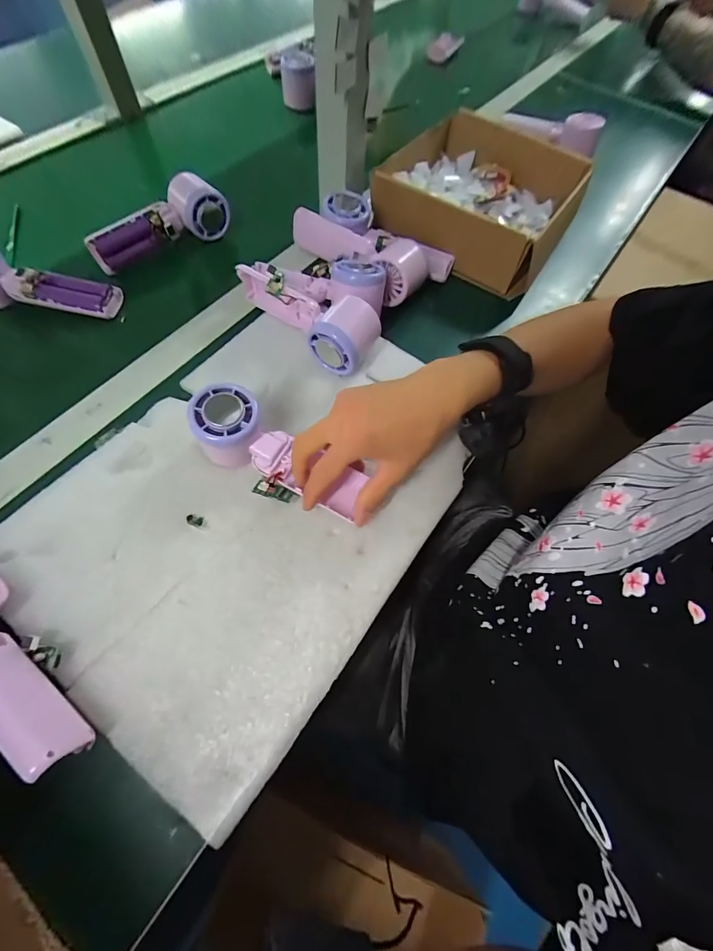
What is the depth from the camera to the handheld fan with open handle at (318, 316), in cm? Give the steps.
Opposite edges: (239, 264), (359, 370)
Real span across the view ≈ 16.7 cm
Apparent span = sqrt((359 - 239)^2 + (370 - 264)^2) = 160 px
Focal length ≈ 380 px
Depth = focal length * real span / apparent span = 380 * 16.7 / 160 = 39.7 cm
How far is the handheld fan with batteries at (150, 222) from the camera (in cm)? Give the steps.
Opposite edges: (104, 273), (220, 192)
Real span across the view ≈ 17.2 cm
Apparent span = sqrt((220 - 104)^2 + (273 - 192)^2) = 141 px
Depth = focal length * real span / apparent span = 380 * 17.2 / 141 = 46.4 cm
